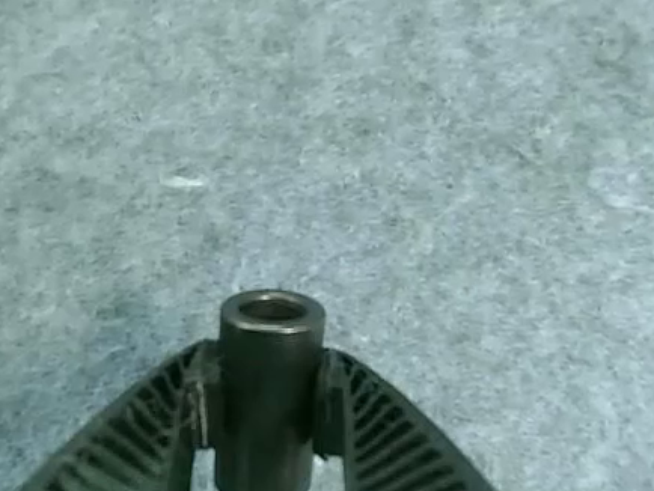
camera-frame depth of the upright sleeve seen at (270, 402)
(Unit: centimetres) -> 11.7 centimetres
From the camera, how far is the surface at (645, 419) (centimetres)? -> 17.2 centimetres
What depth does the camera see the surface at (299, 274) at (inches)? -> 7.1 inches
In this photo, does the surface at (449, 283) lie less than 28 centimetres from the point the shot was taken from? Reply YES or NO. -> YES
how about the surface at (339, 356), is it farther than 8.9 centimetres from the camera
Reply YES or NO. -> YES
